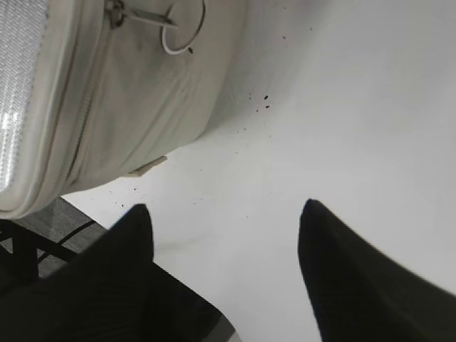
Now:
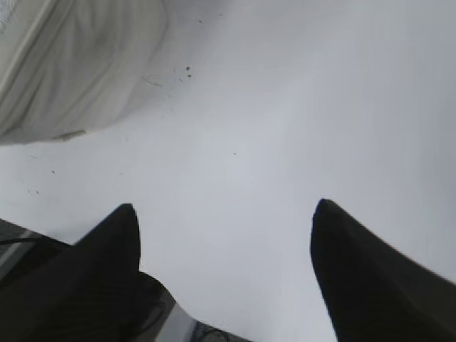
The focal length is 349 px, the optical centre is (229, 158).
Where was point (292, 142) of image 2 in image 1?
[353, 190]
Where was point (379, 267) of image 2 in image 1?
on the gripper
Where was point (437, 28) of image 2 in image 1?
out of view
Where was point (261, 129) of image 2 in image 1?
[315, 170]
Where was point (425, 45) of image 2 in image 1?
out of view
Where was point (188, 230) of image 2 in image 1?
[231, 263]
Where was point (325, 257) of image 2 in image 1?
on the gripper
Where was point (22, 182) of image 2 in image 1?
[86, 191]
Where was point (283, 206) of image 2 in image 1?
hidden
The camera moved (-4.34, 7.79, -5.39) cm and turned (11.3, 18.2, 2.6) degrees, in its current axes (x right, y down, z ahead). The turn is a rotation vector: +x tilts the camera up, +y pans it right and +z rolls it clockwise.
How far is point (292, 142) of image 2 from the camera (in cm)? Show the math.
Same point in image 1: (353, 190)
Lens distortion: small
Corrected for the turn = (353, 190) rotated by (-11.3, -18.2, -2.6) degrees = (242, 255)
Shift in y = 255 − 142 = 113 px
Pixels from centre = 255 − 158 = 97 px
Depth = (focal length × move down − pixels from centre × move ahead) / shift = (349 × 7.79 − 97 × (-5.39)) / 113 = (2718.71 − (-522.83)) / 113 = 3241.54 / 113 = 28.7 cm
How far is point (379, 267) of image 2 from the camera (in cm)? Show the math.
Same point in image 1: it moves with the camera, so can't triangulate
Depth by eye ≈ 7.9 cm
